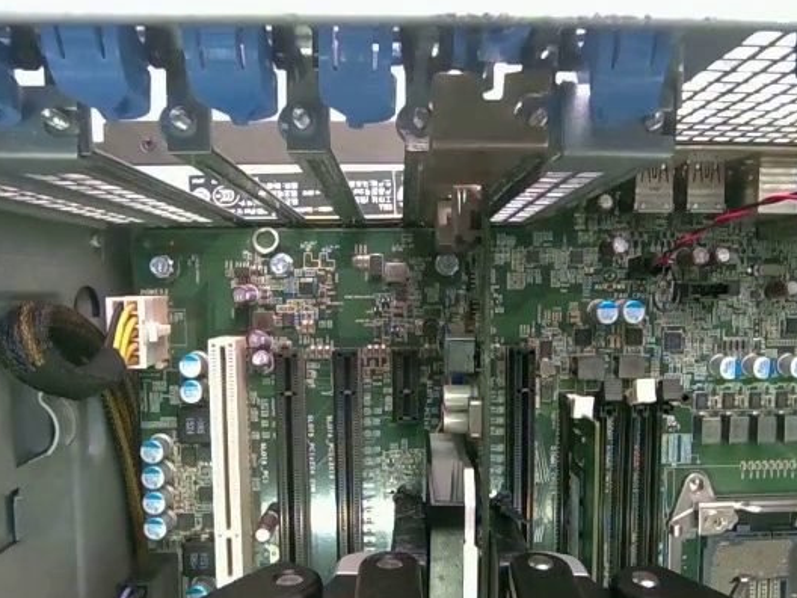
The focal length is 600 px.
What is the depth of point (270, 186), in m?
0.144
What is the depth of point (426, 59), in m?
0.098
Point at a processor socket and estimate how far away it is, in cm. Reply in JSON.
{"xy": [767, 544], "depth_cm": 22.1}
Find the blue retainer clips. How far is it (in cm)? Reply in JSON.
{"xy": [353, 68], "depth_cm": 8.8}
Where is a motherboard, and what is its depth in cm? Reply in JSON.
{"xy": [607, 280], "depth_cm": 21.4}
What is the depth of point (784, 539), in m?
0.221
